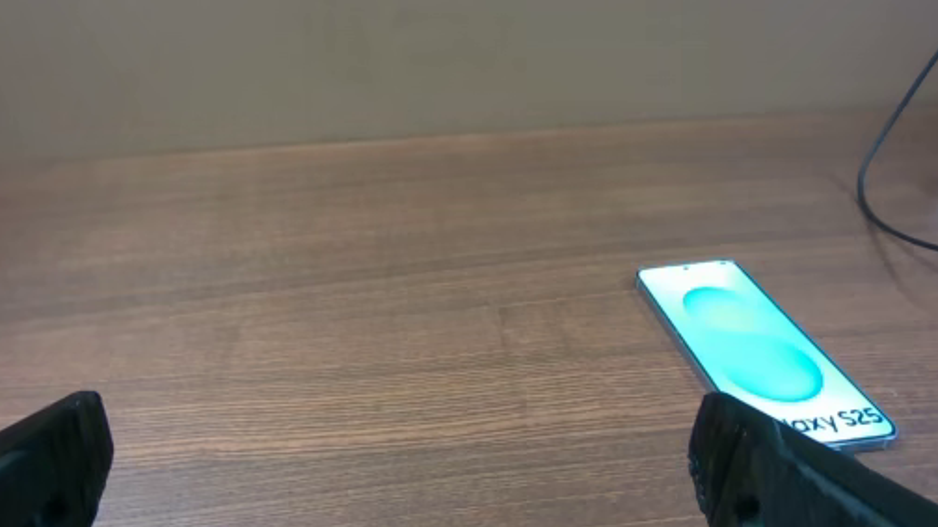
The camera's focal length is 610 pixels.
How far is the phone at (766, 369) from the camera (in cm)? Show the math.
Physical size: about 14.0 cm
Opposite edges: (666, 267), (844, 448)
Apparent size = sqrt((844 - 666)^2 + (448 - 267)^2) = 254 px
Distance from the camera = focal length * physical size / apparent size = 610 * 14.0 / 254 = 33.6 cm
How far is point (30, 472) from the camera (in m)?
0.07
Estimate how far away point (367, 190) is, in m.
0.53
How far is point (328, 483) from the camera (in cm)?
28.0
